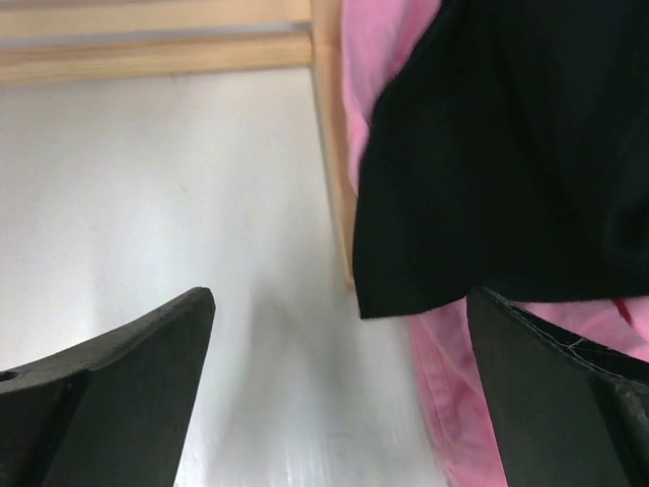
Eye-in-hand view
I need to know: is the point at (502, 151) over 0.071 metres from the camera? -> yes
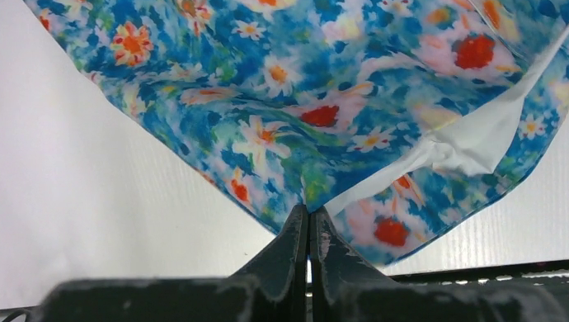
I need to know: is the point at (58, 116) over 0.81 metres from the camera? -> no
